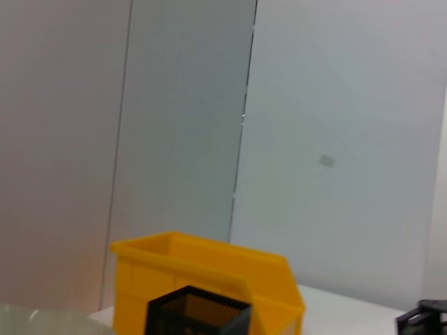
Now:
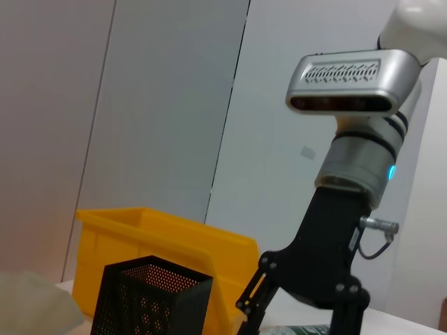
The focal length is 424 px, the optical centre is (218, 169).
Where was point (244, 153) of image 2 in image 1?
[263, 165]
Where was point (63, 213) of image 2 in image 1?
[96, 245]
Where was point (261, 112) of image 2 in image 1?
[276, 123]
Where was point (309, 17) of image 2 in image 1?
[315, 25]
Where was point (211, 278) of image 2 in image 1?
[251, 304]
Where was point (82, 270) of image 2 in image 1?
[121, 301]
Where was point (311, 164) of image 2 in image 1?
[331, 171]
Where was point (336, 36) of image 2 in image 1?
[345, 42]
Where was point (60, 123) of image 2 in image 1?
[87, 160]
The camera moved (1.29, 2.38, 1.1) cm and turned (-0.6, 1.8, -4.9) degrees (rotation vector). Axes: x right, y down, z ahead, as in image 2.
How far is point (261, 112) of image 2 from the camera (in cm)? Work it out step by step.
In image 1: (276, 123)
Lens distortion: small
Without the rotation = (276, 123) rotated by (0.6, -1.8, 4.9) degrees = (266, 123)
Disparity in y = 123 - 112 = 11 px
Pixels from centre = 123 - 169 = -46 px
Depth = (focal length * move down - pixels from centre * move ahead) / disparity = (424 * 2.38 - (-46) * 1.1) / 11 = (1009.12 - (-50.6)) / 11 = 1059.72 / 11 = 96.3 cm
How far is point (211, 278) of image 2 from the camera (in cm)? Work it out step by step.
In image 1: (251, 304)
Lens distortion: small
Without the rotation = (251, 304) rotated by (0.6, -1.8, 4.9) degrees = (226, 301)
Disparity in y = 301 - 278 = 23 px
Pixels from centre = 301 - 169 = 132 px
Depth = (focal length * move down - pixels from centre * move ahead) / disparity = (424 * 2.38 - 132 * 1.1) / 23 = (1009.12 - 145.2) / 23 = 863.92 / 23 = 37.6 cm
